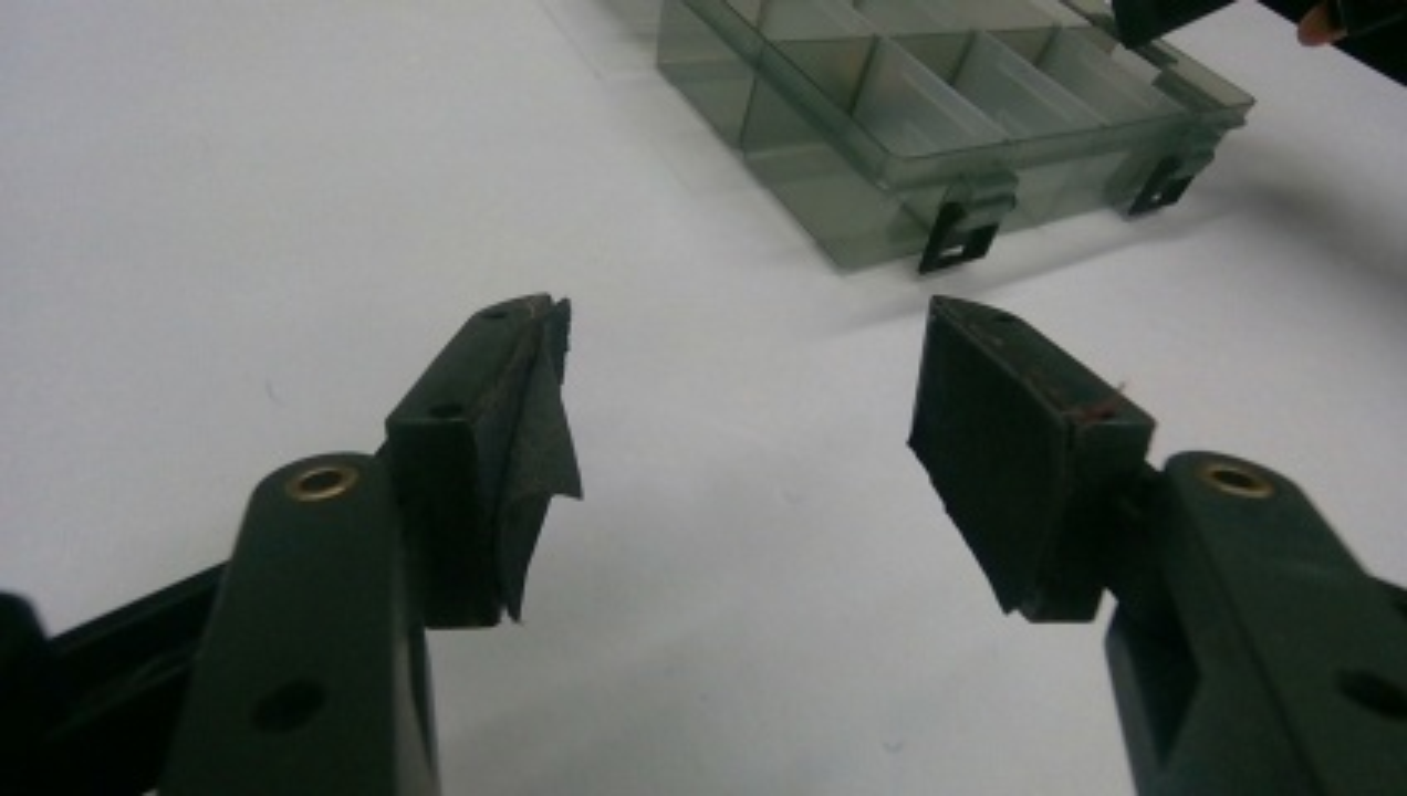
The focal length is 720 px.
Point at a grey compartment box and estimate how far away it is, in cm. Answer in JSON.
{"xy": [940, 124], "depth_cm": 22.8}
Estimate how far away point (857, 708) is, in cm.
13.9
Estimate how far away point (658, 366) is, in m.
0.182
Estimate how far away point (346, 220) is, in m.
0.191
